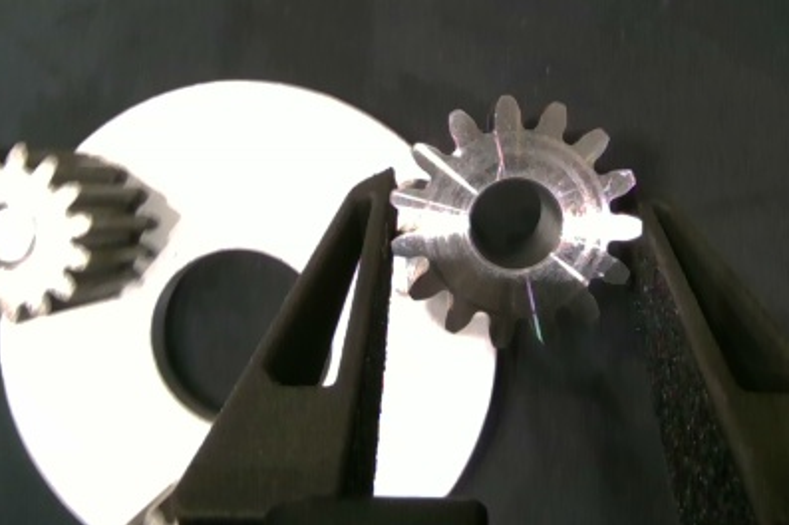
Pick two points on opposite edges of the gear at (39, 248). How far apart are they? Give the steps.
Actual span ≈ 3.9 cm
Endpoints: (18, 145), (53, 310)
Apparent span = √((53 − 18)² + (310 − 145)²) = 169 px
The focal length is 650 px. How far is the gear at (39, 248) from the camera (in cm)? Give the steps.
Depth = focal length × actual span ÷ apparent span = 650 × 3.9 ÷ 169 = 15.0 cm
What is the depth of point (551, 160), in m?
0.112
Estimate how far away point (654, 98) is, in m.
0.176
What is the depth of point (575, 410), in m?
0.180
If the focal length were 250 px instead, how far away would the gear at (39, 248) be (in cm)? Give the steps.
Depth = focal length × actual span ÷ apparent span = 250 × 3.9 ÷ 169 = 5.8 cm
